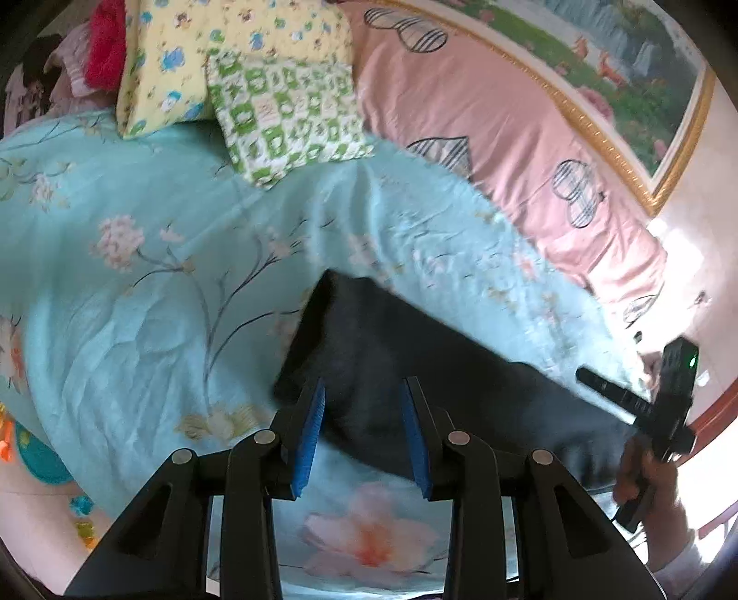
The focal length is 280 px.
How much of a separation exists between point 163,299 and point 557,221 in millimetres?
843

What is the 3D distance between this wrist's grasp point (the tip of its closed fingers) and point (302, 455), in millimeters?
60

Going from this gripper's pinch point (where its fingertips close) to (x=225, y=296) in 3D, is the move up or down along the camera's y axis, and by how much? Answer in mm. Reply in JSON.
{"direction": "up", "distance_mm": 46}

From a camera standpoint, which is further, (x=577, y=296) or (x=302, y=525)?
(x=577, y=296)

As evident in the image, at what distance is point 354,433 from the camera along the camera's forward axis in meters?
0.158

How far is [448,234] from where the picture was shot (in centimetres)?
47.7

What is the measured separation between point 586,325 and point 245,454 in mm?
738

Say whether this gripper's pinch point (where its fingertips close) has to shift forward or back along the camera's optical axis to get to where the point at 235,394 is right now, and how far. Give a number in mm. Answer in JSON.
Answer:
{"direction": "forward", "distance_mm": 32}

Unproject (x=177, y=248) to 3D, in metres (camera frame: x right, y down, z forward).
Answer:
(-0.160, -0.053, 0.205)

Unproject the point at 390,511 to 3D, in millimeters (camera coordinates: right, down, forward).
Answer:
(19, 135, 157)

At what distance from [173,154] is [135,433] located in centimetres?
34.5

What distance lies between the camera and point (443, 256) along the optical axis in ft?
1.371

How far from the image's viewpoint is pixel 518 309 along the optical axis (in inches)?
17.20

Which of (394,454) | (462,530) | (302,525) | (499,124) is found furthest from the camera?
(499,124)

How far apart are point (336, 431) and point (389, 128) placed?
2.141 ft

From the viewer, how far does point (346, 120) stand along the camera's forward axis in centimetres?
43.6

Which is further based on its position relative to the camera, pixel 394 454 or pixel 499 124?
pixel 499 124

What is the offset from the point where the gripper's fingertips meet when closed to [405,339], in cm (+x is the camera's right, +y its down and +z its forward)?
(3.3, -1.2, 8.8)

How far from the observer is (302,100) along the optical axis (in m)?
0.345

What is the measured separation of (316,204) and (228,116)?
0.597ft

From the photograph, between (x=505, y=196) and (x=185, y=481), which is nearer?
(x=185, y=481)

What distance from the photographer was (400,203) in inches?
18.51

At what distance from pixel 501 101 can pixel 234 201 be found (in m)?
0.613

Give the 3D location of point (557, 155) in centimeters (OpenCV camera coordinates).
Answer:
(49.3, -39.0, 51.2)

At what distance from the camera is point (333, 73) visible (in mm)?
398

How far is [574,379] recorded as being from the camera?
1.235ft

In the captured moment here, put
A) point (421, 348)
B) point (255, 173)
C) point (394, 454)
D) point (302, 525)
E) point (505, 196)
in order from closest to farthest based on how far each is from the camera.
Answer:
point (302, 525) < point (394, 454) < point (421, 348) < point (255, 173) < point (505, 196)
